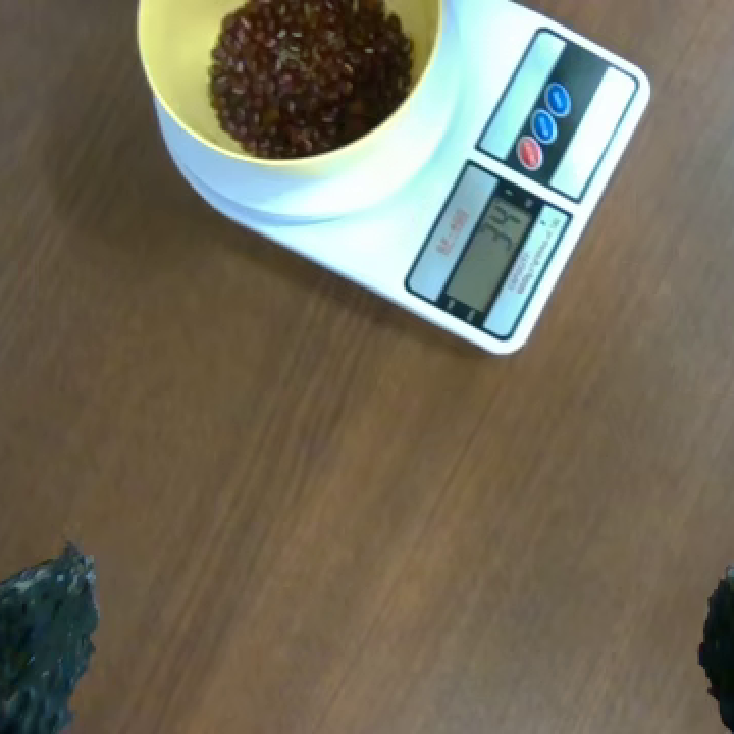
left or right from the gripper to the scale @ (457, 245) ... Right.
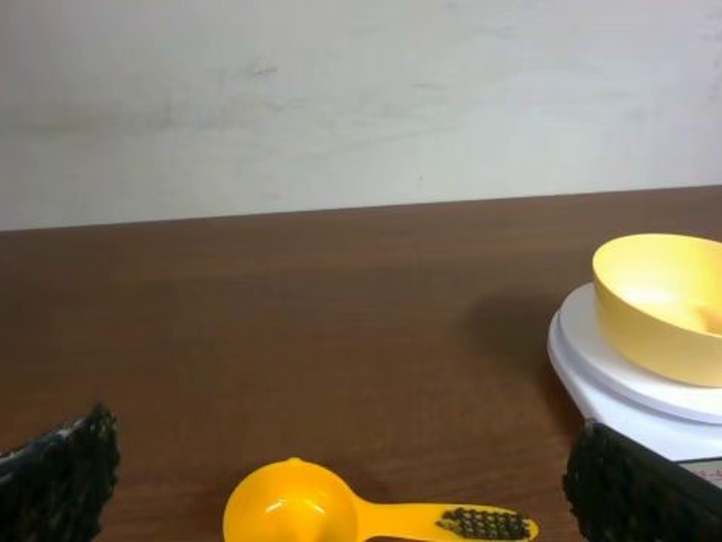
left or right from the gripper to the yellow scoop @ (292, 505) ... Left.
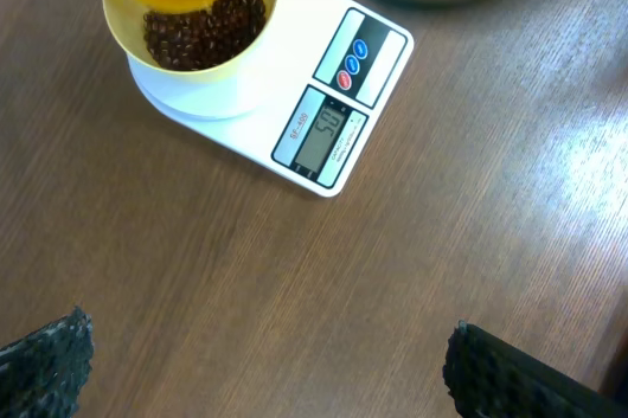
left or right from the gripper to the bowl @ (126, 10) ... Left.
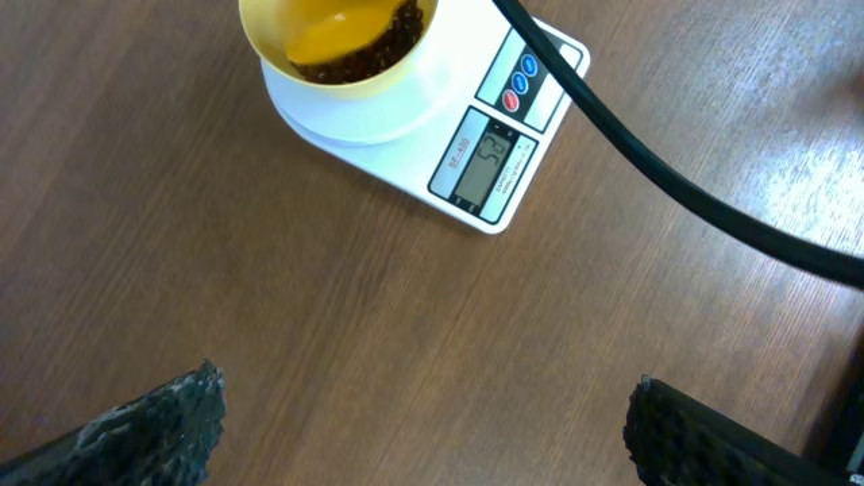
left or right from the gripper to the yellow scoop ... Left.
